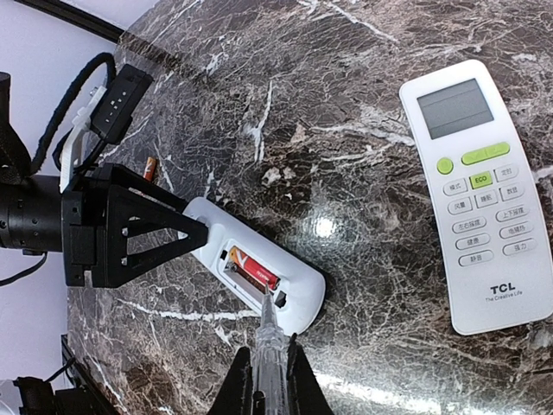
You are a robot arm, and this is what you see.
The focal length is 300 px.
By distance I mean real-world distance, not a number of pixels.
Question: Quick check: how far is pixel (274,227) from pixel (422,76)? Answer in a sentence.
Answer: It comes to 138 mm.

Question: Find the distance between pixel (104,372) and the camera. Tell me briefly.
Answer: Close to 353 mm.

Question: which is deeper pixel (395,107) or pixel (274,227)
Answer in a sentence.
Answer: I think pixel (274,227).

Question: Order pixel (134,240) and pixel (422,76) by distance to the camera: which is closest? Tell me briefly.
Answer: Closer: pixel (422,76)

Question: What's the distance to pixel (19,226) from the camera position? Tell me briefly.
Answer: 148 mm from the camera.

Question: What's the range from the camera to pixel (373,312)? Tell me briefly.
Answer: 154 mm, roughly.

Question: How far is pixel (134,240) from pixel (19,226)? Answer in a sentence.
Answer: It comes to 180 mm.

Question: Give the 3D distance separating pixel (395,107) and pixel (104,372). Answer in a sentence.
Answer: It comes to 488 mm.

